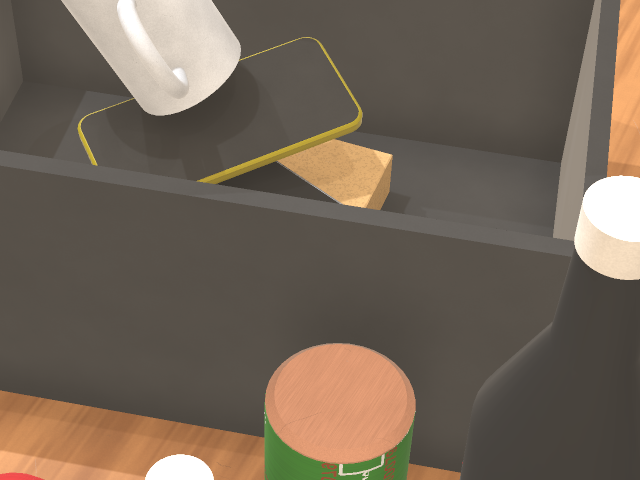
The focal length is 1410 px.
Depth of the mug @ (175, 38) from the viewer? 0.756 meters from the camera.
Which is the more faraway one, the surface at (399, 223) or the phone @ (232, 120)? The phone @ (232, 120) sits farther back.
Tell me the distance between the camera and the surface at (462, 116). The surface at (462, 116) sits about 0.890 meters away.
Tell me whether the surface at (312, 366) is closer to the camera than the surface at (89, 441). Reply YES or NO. YES
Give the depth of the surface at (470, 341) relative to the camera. Around 0.661 meters.
